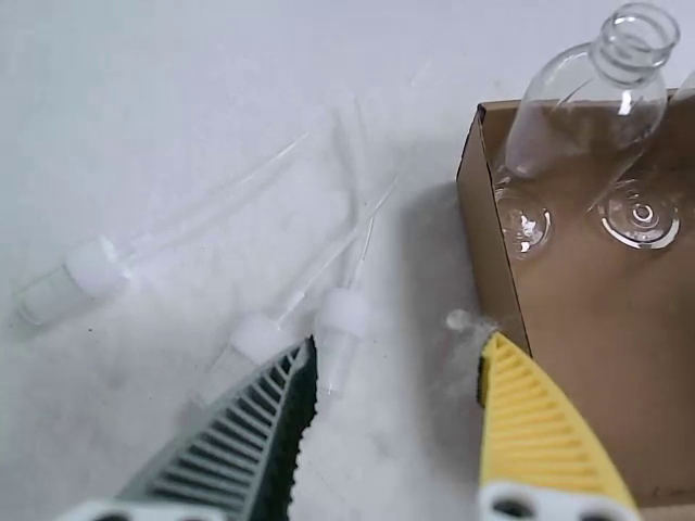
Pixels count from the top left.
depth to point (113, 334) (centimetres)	20.5
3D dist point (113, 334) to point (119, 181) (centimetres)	7.7
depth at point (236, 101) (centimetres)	25.8
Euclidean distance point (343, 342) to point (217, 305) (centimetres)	5.7
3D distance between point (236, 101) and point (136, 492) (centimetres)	21.8
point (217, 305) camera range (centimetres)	21.1
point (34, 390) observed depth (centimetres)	19.6
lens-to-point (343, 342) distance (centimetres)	19.8
